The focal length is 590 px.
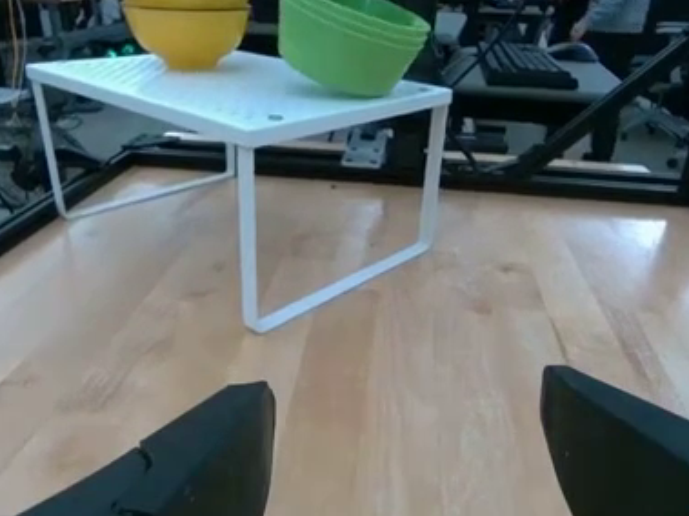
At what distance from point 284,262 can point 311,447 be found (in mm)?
244

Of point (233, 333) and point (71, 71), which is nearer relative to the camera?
point (233, 333)

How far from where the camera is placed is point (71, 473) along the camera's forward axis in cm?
31.5

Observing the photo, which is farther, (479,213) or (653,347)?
(479,213)

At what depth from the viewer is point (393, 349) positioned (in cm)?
43.1

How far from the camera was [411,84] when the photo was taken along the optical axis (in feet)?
1.779

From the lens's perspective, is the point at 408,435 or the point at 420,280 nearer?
the point at 408,435

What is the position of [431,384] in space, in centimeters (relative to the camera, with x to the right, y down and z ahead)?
(5.9, 8.6, 39.7)

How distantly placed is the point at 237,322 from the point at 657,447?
0.407m

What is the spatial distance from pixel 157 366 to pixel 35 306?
0.456ft

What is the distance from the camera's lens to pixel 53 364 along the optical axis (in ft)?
1.317

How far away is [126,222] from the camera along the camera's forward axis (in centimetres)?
62.9

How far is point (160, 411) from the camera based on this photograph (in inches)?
14.29

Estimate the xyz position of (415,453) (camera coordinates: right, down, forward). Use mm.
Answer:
(41, 114, 338)

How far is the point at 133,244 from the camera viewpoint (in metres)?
0.578

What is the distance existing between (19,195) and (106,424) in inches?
90.44

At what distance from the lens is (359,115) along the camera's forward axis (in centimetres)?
44.6

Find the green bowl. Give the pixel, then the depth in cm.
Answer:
(348, 40), 43.8 cm
